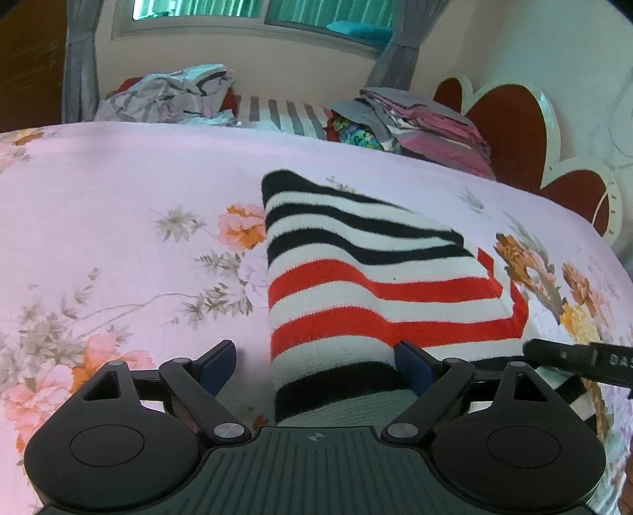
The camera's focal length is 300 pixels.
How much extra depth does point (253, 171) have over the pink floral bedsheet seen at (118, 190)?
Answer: 7.8 cm
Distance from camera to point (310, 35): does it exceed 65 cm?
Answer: yes
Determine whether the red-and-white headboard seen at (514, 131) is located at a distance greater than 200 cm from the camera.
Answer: no
